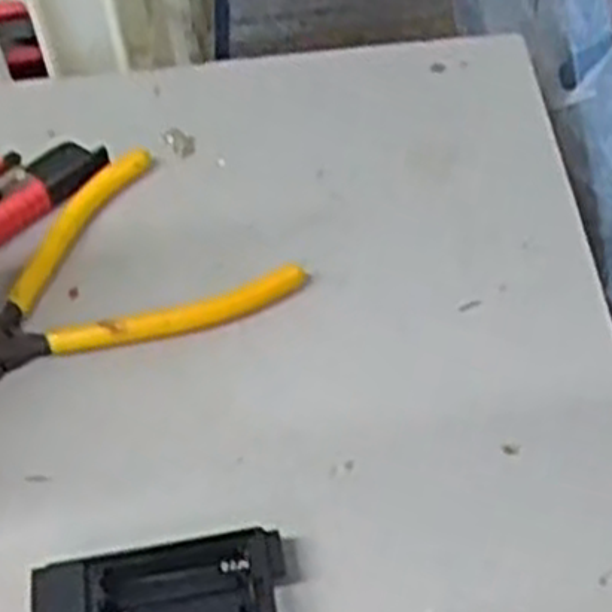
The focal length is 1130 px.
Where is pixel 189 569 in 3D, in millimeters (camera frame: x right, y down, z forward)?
(-39, 88, 374)

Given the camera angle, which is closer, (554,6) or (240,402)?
(240,402)

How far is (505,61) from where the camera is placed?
0.575 meters

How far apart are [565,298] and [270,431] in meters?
0.132

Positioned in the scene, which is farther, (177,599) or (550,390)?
(550,390)

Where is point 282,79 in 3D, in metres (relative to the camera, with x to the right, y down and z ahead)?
(-0.012, -0.115, 0.587)

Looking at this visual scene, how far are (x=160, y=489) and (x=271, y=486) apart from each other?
41 mm

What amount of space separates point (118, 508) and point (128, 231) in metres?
0.144

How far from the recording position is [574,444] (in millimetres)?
405

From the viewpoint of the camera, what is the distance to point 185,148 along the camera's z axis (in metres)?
0.544

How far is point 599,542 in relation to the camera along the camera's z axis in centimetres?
37.3

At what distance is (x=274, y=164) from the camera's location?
0.534 meters

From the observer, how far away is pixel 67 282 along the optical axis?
0.486 m

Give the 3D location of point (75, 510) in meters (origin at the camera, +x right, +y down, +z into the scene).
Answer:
(-0.083, 0.074, 0.407)

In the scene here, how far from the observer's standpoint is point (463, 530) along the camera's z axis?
38.6 cm

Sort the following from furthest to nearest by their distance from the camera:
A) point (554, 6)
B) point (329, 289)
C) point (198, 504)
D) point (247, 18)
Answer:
point (247, 18), point (554, 6), point (329, 289), point (198, 504)

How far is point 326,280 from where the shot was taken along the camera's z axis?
18.81 inches

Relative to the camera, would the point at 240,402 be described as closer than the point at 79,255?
Yes

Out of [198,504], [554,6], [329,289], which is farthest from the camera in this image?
[554,6]

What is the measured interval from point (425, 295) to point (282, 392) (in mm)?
76

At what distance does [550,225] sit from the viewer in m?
0.489

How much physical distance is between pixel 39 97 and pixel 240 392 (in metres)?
0.230

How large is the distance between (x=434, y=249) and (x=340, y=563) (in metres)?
0.161
